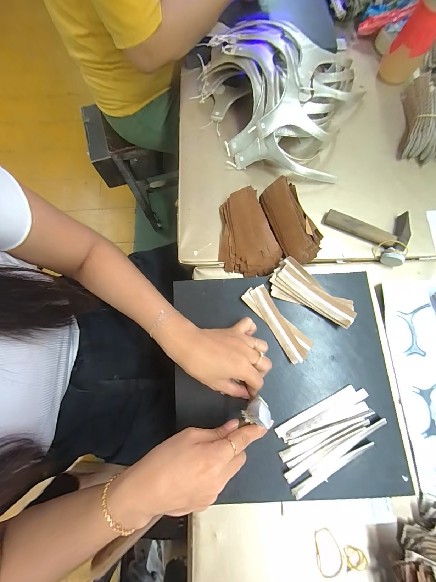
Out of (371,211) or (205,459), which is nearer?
(205,459)

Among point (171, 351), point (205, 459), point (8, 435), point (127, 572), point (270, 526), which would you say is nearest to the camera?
point (8, 435)

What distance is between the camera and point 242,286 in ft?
1.174

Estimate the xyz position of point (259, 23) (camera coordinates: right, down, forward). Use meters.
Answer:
(0.076, -0.486, 0.418)

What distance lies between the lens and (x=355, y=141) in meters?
0.426

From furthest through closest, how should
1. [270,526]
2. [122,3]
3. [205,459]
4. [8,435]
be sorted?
[122,3] → [270,526] → [205,459] → [8,435]

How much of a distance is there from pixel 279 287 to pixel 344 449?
0.230m

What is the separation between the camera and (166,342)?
28.4 cm

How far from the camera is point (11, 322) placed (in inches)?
7.09

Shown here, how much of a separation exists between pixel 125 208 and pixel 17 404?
47.07 inches

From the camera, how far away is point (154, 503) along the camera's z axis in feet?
0.719

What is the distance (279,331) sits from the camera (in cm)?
34.3

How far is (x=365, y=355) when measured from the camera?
1.092ft

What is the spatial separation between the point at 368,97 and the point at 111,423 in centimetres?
76.6

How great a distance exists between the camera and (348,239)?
38.8 centimetres

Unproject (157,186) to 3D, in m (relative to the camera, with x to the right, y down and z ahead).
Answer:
(-0.290, -0.500, 1.108)

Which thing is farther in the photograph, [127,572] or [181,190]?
[127,572]

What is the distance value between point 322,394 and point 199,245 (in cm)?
29.5

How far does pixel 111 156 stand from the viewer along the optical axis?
0.727 m

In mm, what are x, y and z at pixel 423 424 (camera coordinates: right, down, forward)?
(293, 190, 329)

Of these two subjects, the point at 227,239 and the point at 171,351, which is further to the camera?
the point at 227,239

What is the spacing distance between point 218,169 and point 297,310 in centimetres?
28.8

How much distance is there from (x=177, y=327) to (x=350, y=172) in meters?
0.410
